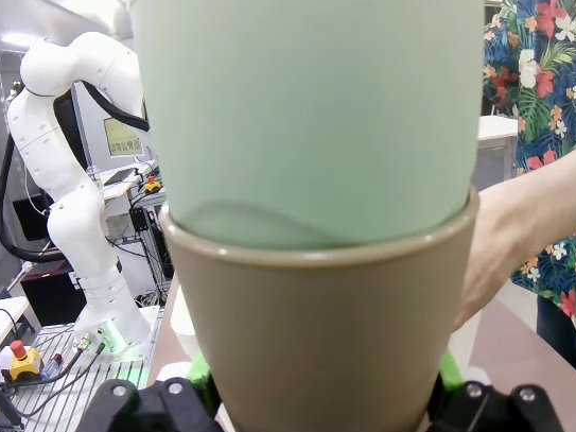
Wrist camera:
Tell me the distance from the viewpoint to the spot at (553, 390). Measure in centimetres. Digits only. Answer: 37.3
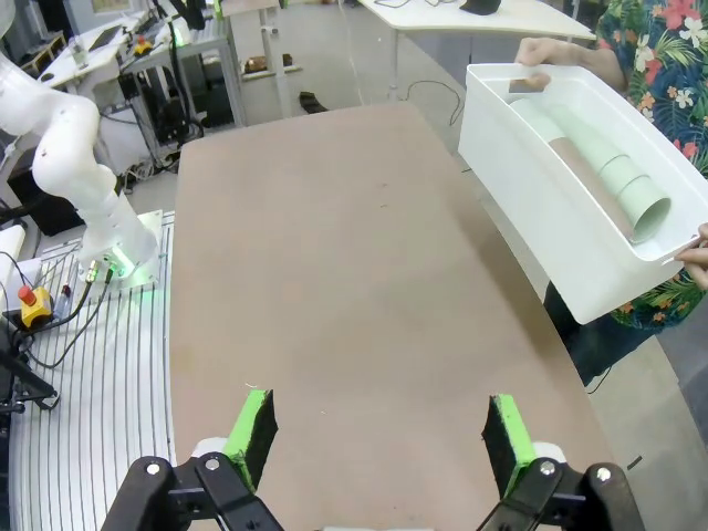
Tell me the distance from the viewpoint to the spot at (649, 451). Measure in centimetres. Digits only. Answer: 122.6
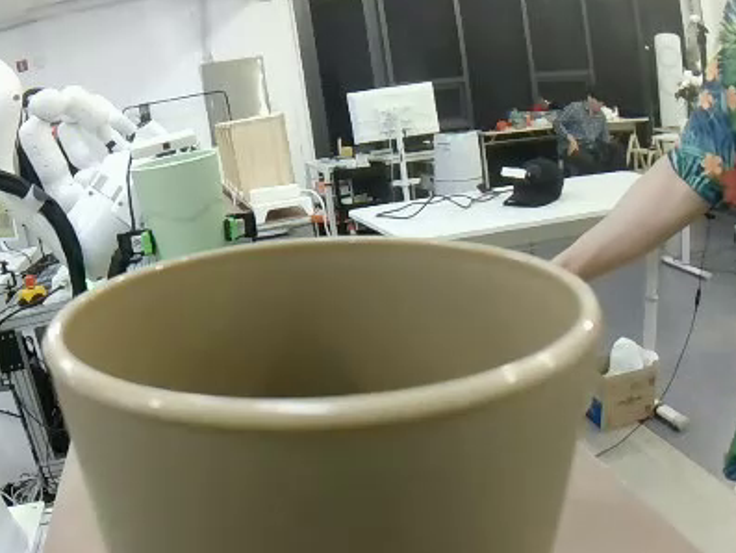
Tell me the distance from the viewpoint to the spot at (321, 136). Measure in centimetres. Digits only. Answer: 611.9
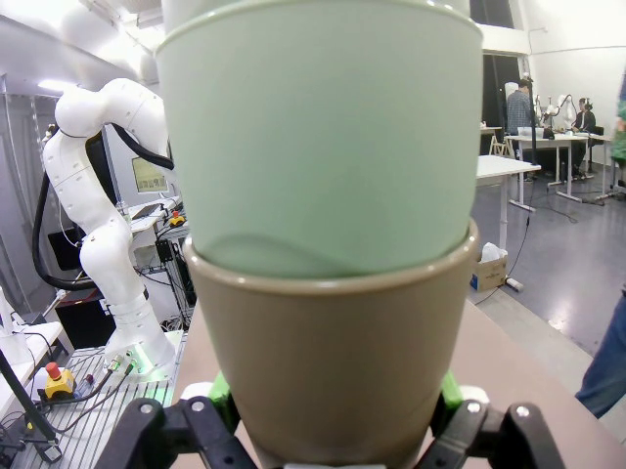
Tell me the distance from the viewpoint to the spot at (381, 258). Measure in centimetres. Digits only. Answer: 6.5
